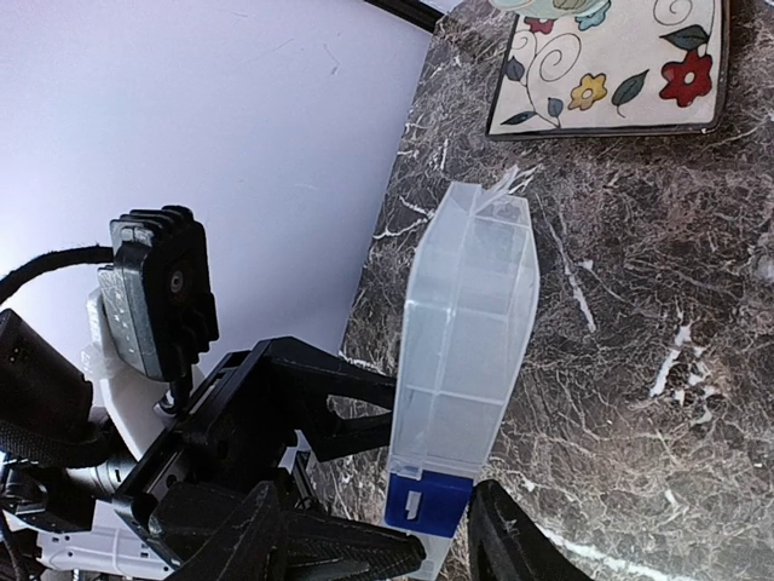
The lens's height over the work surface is 203 millimeters.
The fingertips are 152 millimeters off the work surface.
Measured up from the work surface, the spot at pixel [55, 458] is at 257 millimeters.
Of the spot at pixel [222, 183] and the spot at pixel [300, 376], the spot at pixel [300, 376] is lower.
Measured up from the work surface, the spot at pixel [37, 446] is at 266 millimeters.
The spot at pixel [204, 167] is 236 millimeters above the work surface.
